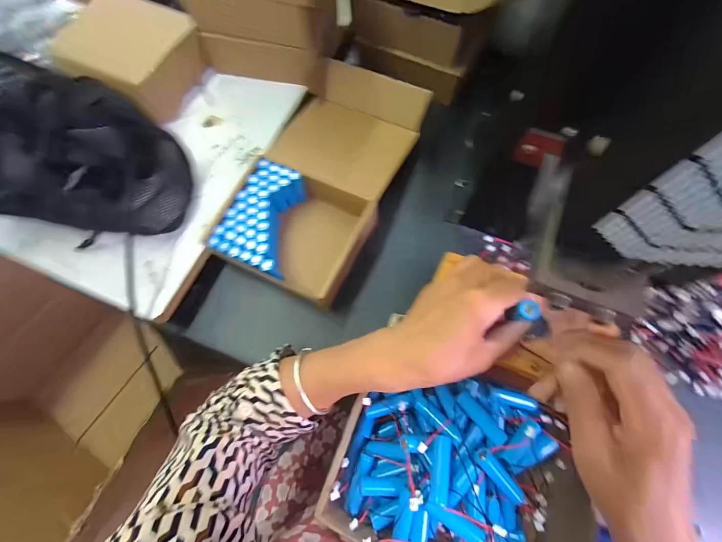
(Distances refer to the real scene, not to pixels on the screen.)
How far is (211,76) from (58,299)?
433 mm

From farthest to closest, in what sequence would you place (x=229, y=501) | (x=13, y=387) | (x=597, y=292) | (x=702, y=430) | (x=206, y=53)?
(x=13, y=387), (x=206, y=53), (x=702, y=430), (x=229, y=501), (x=597, y=292)

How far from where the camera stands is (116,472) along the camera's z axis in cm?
33.4

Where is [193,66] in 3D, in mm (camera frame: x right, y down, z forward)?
(-233, -284, 437)

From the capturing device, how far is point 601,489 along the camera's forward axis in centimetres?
18.6

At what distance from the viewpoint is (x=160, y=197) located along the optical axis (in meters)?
0.380

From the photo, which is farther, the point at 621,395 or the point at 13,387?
the point at 13,387

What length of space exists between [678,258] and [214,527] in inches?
11.40

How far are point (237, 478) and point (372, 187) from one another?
0.313 metres

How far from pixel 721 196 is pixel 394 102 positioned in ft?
1.262

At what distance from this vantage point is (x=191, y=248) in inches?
14.82

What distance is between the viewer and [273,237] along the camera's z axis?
14.83 inches

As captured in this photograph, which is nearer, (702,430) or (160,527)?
(160,527)

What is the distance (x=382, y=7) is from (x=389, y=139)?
15.8 centimetres

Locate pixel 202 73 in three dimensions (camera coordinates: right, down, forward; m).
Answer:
(-0.226, -0.282, 0.450)

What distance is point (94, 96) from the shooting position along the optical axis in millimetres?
348

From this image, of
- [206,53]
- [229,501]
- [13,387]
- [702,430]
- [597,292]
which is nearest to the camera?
[597,292]

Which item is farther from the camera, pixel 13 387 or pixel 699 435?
pixel 13 387

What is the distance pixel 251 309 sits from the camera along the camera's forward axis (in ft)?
1.425

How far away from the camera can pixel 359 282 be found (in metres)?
0.391

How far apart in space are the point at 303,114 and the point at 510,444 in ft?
1.508

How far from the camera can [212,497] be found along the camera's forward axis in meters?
0.213

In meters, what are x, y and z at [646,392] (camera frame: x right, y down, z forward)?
(0.158, 0.067, 0.174)
